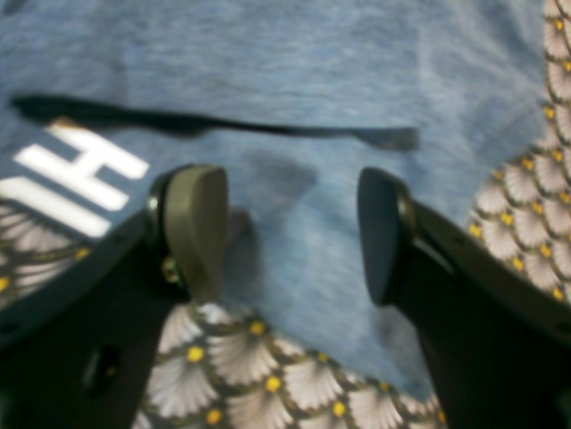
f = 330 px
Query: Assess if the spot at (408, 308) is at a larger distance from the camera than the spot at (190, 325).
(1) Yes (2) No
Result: 2
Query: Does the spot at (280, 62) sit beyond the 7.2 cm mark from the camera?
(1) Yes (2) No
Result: 1
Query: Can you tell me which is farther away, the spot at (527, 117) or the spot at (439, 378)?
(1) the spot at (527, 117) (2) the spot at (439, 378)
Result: 1
